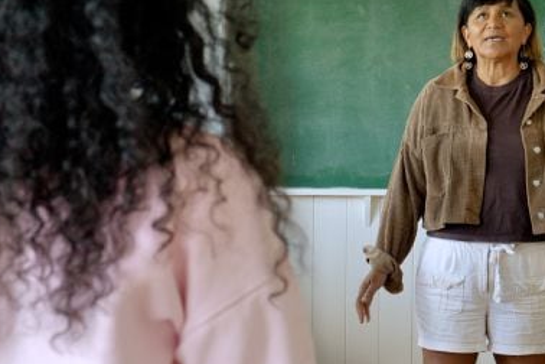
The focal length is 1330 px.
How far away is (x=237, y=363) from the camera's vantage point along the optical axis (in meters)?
0.98

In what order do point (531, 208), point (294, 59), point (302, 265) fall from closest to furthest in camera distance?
point (302, 265), point (531, 208), point (294, 59)

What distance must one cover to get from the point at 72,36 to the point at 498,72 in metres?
2.27

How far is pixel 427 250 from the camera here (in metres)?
3.15

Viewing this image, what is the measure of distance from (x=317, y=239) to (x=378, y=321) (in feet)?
1.23

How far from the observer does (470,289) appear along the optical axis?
3.05 m

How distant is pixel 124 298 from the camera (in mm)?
969

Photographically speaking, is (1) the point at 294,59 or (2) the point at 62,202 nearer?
(2) the point at 62,202

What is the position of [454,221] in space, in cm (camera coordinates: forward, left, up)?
(306, -42, -9)

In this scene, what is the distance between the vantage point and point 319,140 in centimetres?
478

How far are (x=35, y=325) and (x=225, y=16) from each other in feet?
1.08

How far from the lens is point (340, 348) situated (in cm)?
486

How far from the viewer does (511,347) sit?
305cm

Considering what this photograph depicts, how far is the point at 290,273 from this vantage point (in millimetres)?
1022

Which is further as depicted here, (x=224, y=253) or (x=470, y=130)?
(x=470, y=130)

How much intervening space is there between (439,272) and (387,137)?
68.0 inches

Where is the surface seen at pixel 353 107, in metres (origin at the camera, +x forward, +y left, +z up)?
(4.77, -0.29, 0.27)

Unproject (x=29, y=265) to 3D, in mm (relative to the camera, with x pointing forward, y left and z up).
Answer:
(989, 182, -62)

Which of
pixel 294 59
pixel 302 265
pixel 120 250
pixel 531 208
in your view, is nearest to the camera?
pixel 120 250

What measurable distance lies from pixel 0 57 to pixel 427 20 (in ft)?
12.6

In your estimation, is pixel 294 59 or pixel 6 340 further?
pixel 294 59

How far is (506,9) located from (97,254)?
2294 millimetres

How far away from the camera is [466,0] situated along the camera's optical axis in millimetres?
3188
